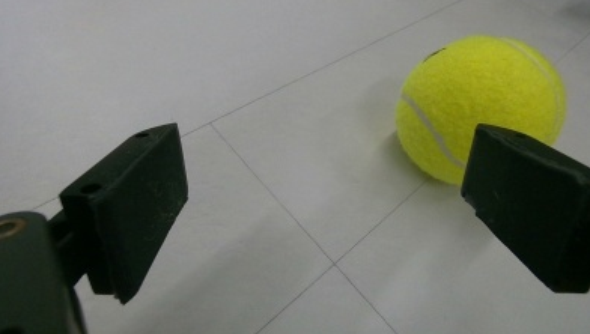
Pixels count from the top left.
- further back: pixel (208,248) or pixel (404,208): Pixel (404,208)
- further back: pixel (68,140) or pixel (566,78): Pixel (566,78)
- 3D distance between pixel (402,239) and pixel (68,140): 155 millimeters
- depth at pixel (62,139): 148 millimeters
